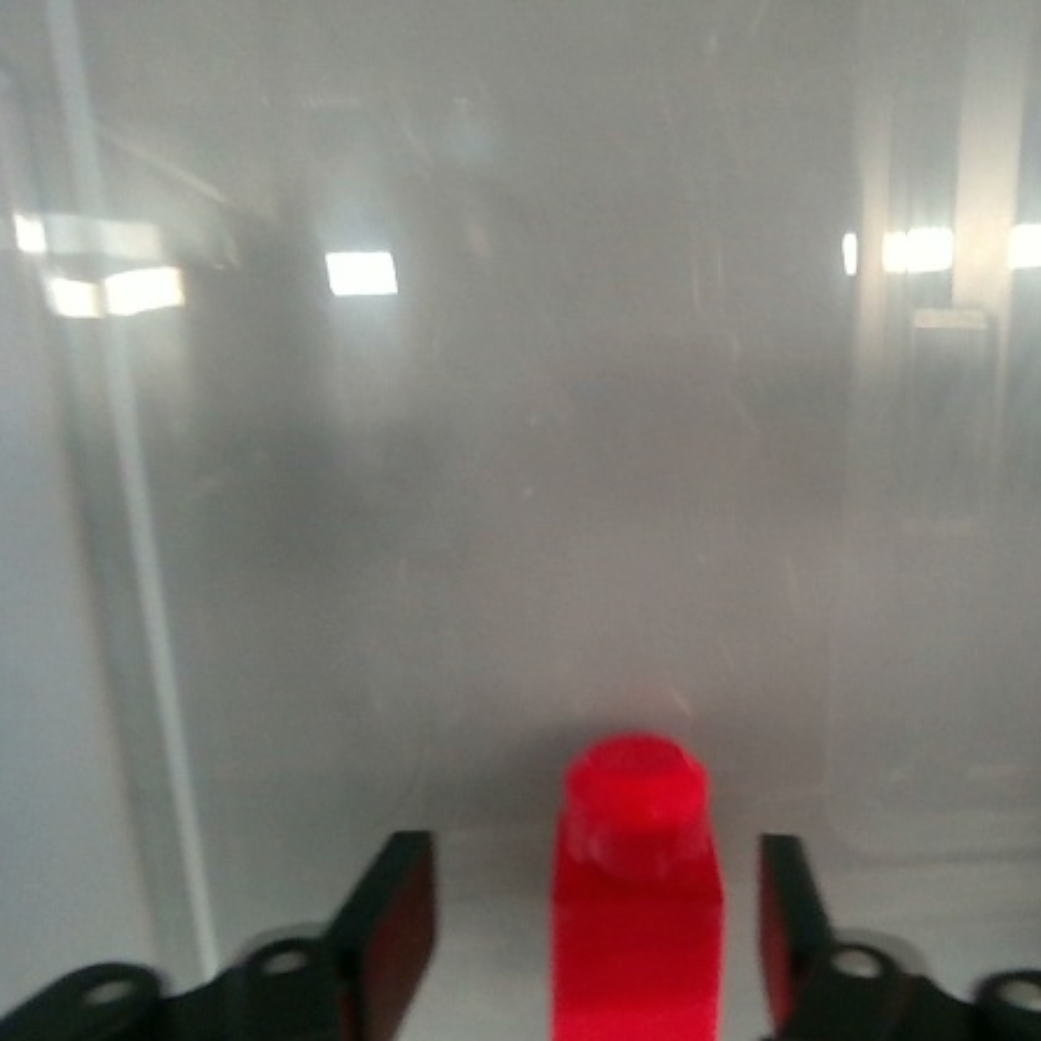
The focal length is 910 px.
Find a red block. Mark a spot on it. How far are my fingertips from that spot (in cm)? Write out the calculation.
Where the fingertips would meet: pixel (593, 914), depth ≈ 16.4 cm
Red block: pixel (635, 906), depth ≈ 15.6 cm
Forward = object depth - fingertip depth = 15.6 - 16.4 = -0.8 cm
Right of the fingertips ≈ 0.8 cm
Down from the fingertips ≈ -0.4 cm
Straight-line distance = √(forward² + right² + down²) = √((-0.8)² + 0.8² + (-0.4)²) = 1.2 cm
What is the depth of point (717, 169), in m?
0.162
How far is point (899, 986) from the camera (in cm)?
11.1
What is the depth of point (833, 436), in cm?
17.4
